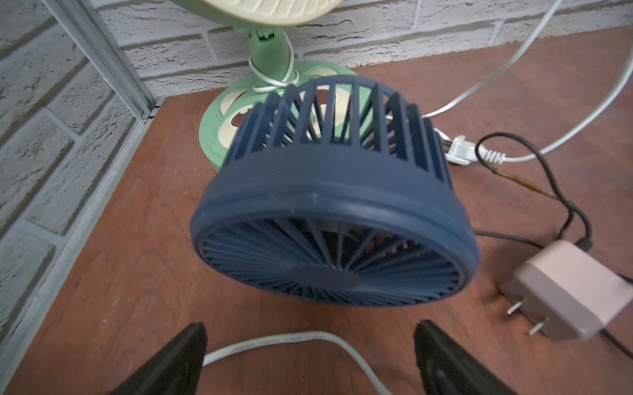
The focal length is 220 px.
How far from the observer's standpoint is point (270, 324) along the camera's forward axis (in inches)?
6.32

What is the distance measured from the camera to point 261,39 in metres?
0.233

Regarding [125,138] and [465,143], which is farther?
[125,138]

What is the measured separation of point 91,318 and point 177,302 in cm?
7.4

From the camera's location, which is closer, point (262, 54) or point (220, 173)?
point (220, 173)

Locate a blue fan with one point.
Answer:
(335, 219)

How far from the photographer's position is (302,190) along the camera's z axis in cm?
6.1

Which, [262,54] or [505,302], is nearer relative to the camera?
[505,302]

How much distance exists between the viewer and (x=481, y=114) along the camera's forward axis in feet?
0.846

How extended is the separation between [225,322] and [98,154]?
323 millimetres

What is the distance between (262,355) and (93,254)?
20.3 cm

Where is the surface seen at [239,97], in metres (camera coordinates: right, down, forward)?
(-0.093, -0.119, 0.277)

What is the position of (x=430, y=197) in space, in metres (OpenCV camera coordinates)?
(0.034, 0.000, 0.066)

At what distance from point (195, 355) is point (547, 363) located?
0.198m

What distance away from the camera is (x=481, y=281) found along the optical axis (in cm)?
16.1

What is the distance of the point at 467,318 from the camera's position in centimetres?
15.0

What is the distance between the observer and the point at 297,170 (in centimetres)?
6.4

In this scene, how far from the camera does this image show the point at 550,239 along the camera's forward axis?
173mm
